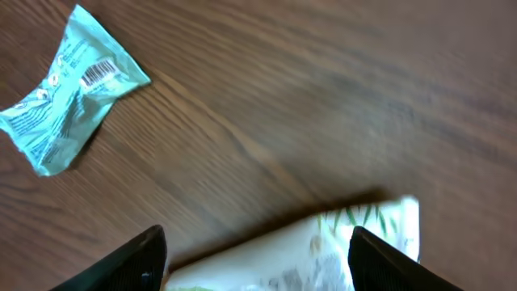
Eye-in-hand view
Q: Which lateral direction should the end effector move to line up with the packet at (51, 122)?
(A) left
(B) right
A: (A)
Q: Judging by the camera view, is the barcode at (101, 72) within 10 centimeters of the gripper's fingertips, straight-line?
(A) Yes
(B) No
A: (B)
Q: Take the packet at (51, 122) as the reference point: in the frame, is the barcode at (101, 72) up or down from it?
(A) down
(B) up
A: (B)
